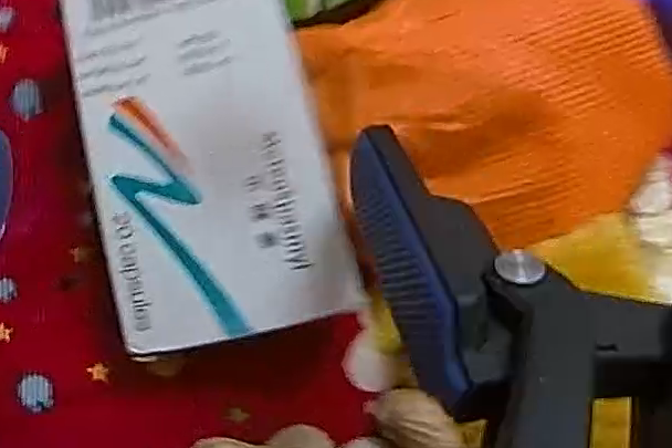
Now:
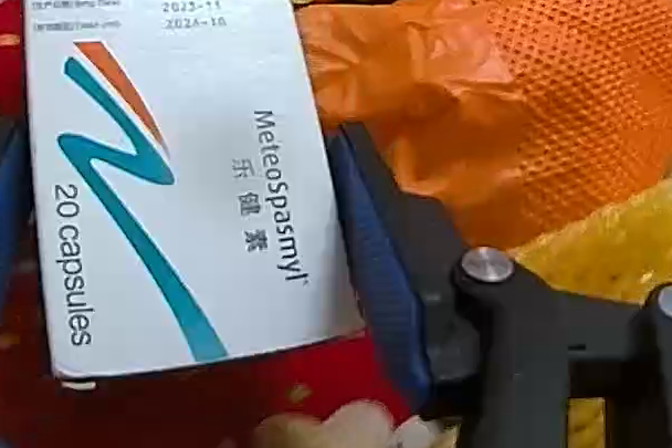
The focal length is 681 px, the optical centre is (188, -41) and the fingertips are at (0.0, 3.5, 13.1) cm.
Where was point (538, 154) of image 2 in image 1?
[491, 178]
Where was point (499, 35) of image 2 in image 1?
[446, 58]
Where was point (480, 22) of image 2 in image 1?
[426, 44]
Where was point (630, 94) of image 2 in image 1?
[593, 110]
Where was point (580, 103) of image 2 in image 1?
[537, 122]
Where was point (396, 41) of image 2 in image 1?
[337, 67]
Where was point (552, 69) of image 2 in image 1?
[503, 91]
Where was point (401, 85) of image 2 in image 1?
[342, 113]
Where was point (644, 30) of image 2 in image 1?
[609, 43]
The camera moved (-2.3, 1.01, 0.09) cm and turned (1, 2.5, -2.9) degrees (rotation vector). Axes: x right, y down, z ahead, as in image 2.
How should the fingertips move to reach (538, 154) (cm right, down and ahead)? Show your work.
Match in image 1: (491, 178)
Lens distortion: too large to triangulate
Depth by eye: about 13.5 cm
Right of the camera: about 7.9 cm
Down from the camera: about 4.4 cm
From the fingertips = (right, down, depth) - fingertips = (7.9, 4.4, 13.5) - (0.0, 3.5, 13.1) = (7.9, 0.9, 0.4) cm
If I closed now, would that point be between the fingertips? no
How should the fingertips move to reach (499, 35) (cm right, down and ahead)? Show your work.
Match in image 1: (446, 58)
Lens distortion: too large to triangulate
Depth by eye: about 14.7 cm
Right of the camera: about 7.3 cm
Down from the camera: about 1.8 cm
From the fingertips = (right, down, depth) - fingertips = (7.3, 1.8, 14.7) - (0.0, 3.5, 13.1) = (7.3, -1.7, 1.6) cm
If I closed now, would that point be between the fingertips? no
